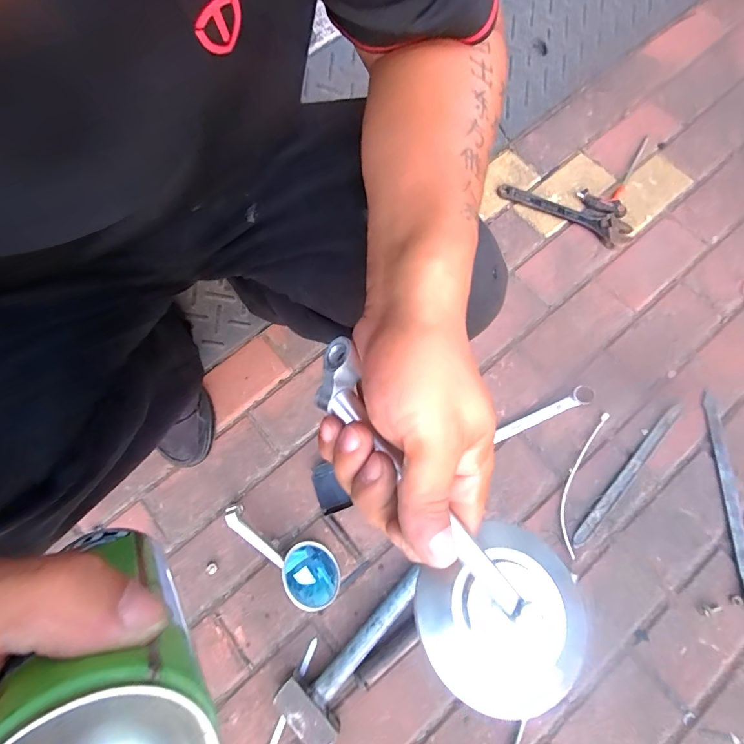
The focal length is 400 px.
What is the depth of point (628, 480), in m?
0.58
